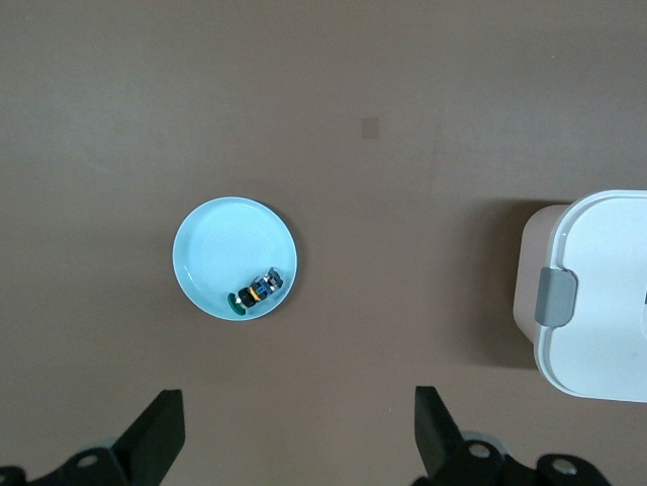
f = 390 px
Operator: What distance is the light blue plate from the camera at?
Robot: Approximately 600 mm.
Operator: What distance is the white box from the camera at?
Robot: Approximately 427 mm.
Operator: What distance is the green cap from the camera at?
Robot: Approximately 574 mm.
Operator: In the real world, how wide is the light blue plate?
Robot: It measures about 188 mm.
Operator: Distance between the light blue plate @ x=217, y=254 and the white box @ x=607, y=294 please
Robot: Around 507 mm.
